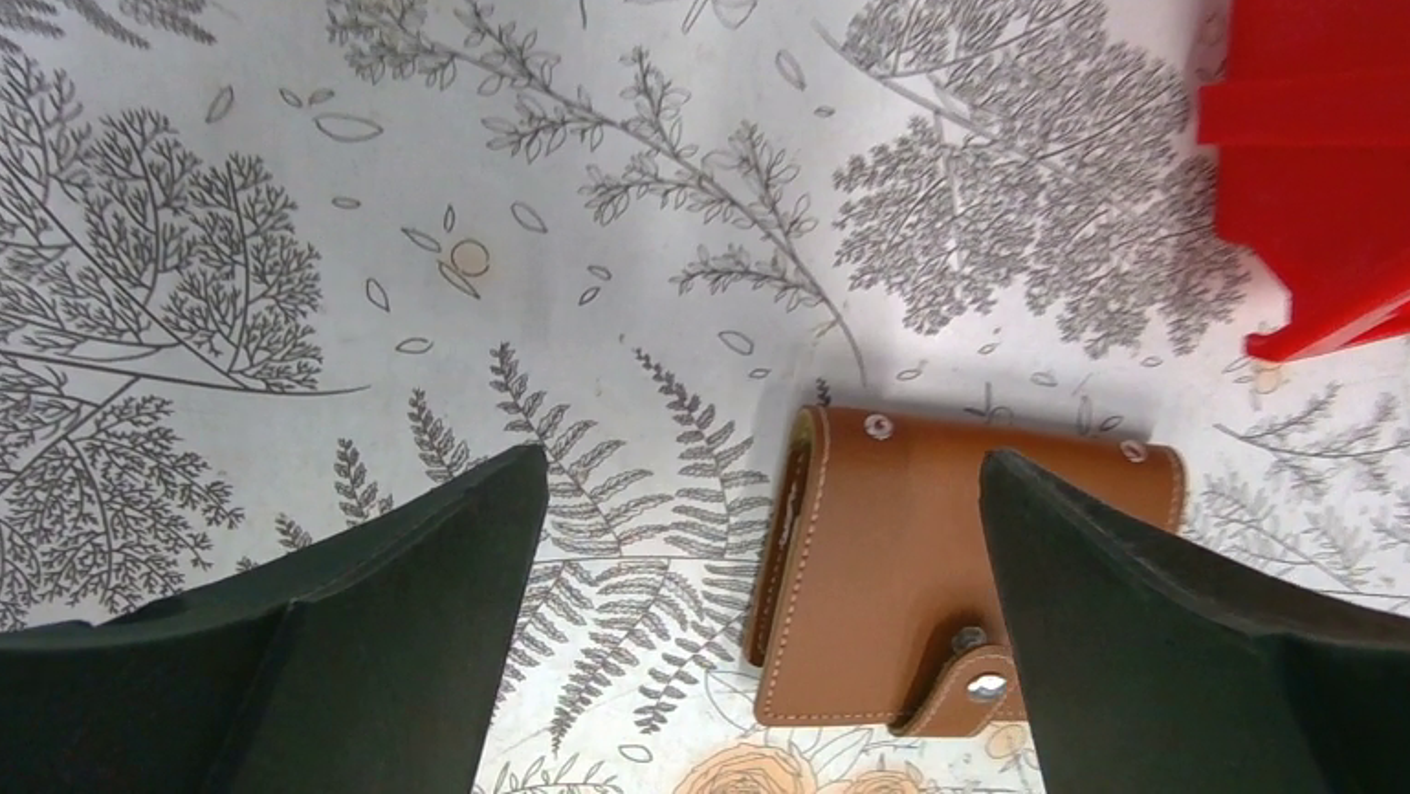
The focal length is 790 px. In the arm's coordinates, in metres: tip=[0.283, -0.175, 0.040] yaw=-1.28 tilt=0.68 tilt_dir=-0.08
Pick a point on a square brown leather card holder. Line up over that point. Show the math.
Square brown leather card holder: at (877, 642)
Where the gripper would land: (724, 408)
Error right in the picture ≈ 0.034 m
Error up in the picture ≈ -0.058 m
Picture right, in the arm's axes = (cos(yaw), sin(yaw)) = (cos(-1.28), sin(-1.28)) = (0.287, -0.958)
Picture up, in the arm's axes = (-sin(yaw), cos(yaw)) = (0.958, 0.287)
Move = error right × picture right + error up × picture up = 0.034 × (0.287, -0.958) + (-0.058) × (0.958, 0.287) = (-0.046, -0.049) m
New position = tip + move = (0.283, -0.175) + (-0.046, -0.049) = (0.237, -0.224) m
Length of the move = √((-0.046)² + (-0.049)²) = 0.067 m
Lined up before the move (within 0.02 m)? 0.067 ≥ 0.02, so no
